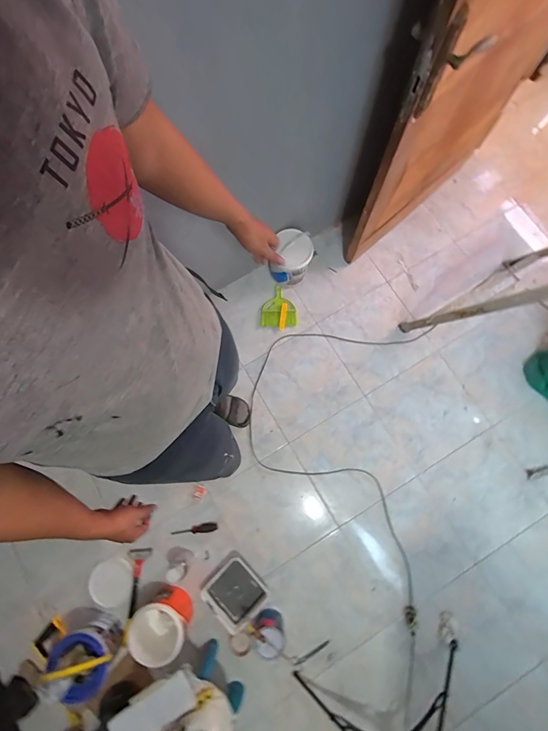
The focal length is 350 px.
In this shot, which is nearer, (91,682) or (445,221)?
(91,682)

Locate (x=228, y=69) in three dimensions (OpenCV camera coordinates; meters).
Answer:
(-0.128, -0.835, 0.986)

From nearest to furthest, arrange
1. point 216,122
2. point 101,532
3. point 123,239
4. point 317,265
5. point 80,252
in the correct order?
point 80,252 < point 123,239 < point 101,532 < point 216,122 < point 317,265

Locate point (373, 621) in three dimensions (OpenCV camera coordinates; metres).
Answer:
(0.380, 0.980, 1.325)

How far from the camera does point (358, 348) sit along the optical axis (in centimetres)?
156.9

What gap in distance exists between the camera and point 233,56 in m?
0.970

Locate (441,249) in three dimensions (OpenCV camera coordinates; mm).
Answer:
(815, -564, 1692)

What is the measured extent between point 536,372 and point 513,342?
6.23 inches

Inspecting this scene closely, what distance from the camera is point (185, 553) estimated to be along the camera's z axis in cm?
140.7

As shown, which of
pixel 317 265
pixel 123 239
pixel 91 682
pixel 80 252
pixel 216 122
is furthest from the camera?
pixel 317 265

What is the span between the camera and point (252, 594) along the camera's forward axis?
1407 millimetres

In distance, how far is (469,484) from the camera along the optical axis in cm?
145.2

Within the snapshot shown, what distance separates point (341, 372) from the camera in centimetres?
154.9

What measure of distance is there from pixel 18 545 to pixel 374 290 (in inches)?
74.17

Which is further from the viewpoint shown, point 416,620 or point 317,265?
point 317,265

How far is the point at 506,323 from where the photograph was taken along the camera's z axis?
5.104 feet

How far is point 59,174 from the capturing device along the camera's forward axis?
20.6cm

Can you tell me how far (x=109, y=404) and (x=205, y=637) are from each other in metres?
1.480

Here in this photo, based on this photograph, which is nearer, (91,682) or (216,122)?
(216,122)

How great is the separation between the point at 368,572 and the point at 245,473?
2.057ft

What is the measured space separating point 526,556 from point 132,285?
1.790m

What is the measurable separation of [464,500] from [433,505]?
0.130m

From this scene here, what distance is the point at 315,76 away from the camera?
0.979m
